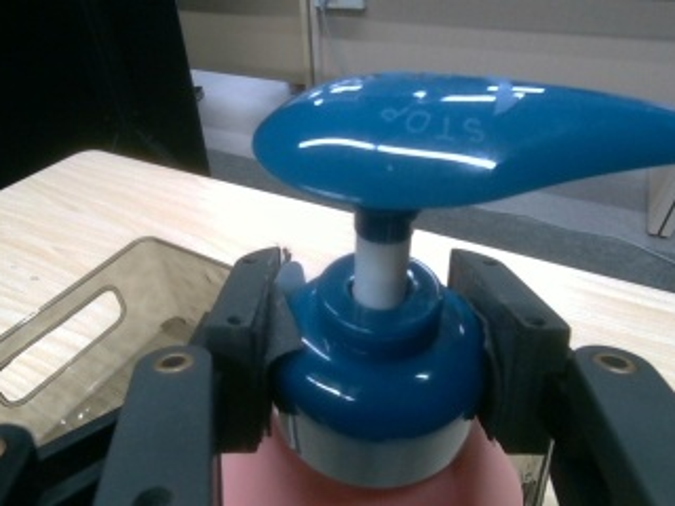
[INFO] which farther the point at (245,43) or the point at (211,348): The point at (245,43).
[INFO] the point at (245,43) / the point at (454,443) distance: 1.896 m.
[INFO] the point at (277,68) camera distance: 1.735 m.
[INFO] distance the point at (30,332) to the point at (211,348): 0.232 m.
[INFO] the point at (30,332)/the point at (454,443) closer to camera: The point at (454,443).
